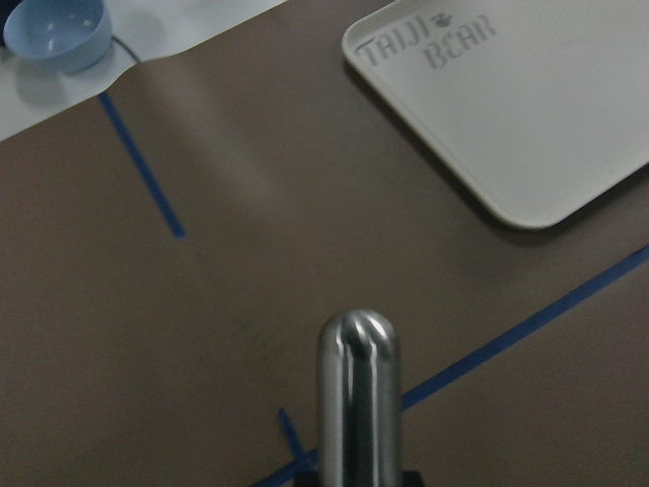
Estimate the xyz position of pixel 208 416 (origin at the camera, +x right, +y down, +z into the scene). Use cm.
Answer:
(-8.8, 12.8, 35.5)

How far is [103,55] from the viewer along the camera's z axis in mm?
585

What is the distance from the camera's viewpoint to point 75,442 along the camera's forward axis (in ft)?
1.18

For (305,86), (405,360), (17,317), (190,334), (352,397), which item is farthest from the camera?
(305,86)

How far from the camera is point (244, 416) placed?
0.35 meters

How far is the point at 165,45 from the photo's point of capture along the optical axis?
56.8cm

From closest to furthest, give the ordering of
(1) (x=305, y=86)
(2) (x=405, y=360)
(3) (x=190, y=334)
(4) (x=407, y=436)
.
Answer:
(4) (x=407, y=436) < (2) (x=405, y=360) < (3) (x=190, y=334) < (1) (x=305, y=86)

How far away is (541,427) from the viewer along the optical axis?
326mm

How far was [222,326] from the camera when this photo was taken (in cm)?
38.5

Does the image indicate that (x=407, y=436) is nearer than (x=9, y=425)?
Yes

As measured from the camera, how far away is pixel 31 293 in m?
0.42

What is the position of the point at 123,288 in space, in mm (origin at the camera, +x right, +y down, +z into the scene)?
(-175, 37, 410)

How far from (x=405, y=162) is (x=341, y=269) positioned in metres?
0.12

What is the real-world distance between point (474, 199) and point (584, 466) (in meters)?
0.21

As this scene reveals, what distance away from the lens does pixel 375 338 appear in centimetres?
12.0

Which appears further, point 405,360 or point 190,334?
point 190,334

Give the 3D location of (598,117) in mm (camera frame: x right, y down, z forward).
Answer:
(251, -118, 431)

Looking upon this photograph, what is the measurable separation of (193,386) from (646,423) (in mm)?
325

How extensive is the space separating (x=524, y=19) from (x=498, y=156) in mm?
183

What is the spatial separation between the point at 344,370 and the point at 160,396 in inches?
11.59

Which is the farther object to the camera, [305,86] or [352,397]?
[305,86]

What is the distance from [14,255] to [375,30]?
1.381ft

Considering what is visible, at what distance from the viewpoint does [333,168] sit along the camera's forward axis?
440 millimetres
